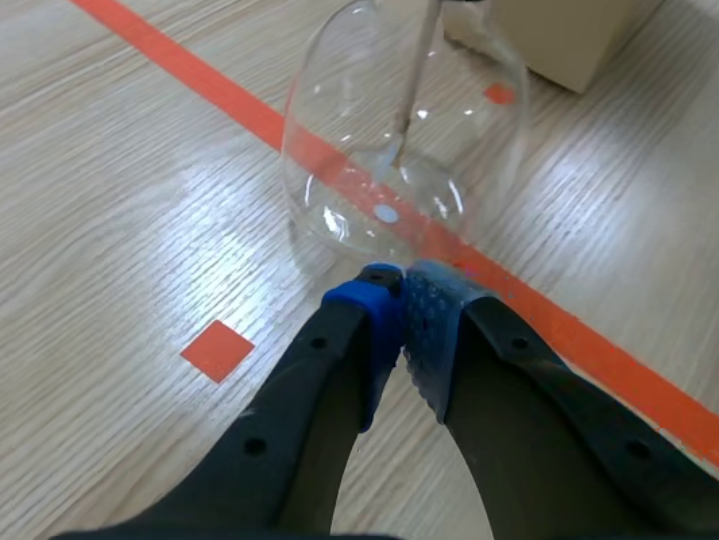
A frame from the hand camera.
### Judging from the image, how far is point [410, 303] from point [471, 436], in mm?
around 35 mm

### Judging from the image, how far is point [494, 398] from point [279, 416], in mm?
around 41 mm

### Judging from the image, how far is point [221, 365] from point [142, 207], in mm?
around 85 mm

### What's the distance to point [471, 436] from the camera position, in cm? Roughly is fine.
around 11 cm

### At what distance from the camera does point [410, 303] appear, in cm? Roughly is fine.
around 13 cm

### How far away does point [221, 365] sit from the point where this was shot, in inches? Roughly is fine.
around 8 in

